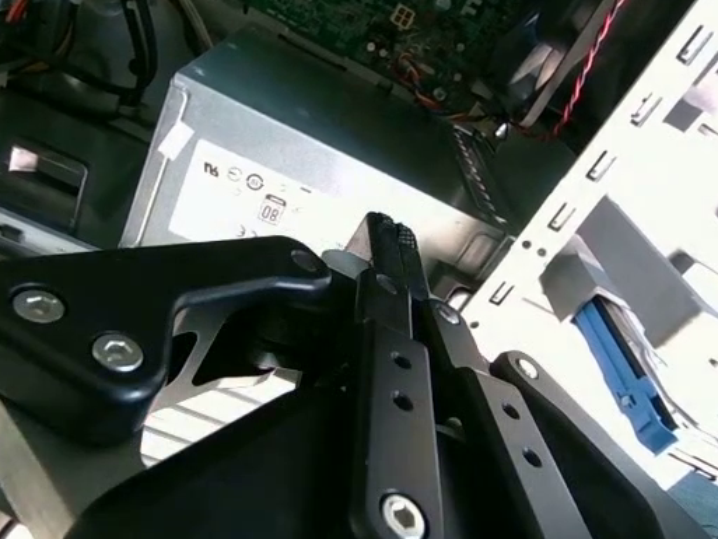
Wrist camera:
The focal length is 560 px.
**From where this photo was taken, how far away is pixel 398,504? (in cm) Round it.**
Pixel 398,504 sits about 6 cm away.

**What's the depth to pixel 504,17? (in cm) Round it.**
Depth: 31 cm.

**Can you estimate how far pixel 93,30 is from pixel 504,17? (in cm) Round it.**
approx 24 cm

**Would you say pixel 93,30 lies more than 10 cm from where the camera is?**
yes

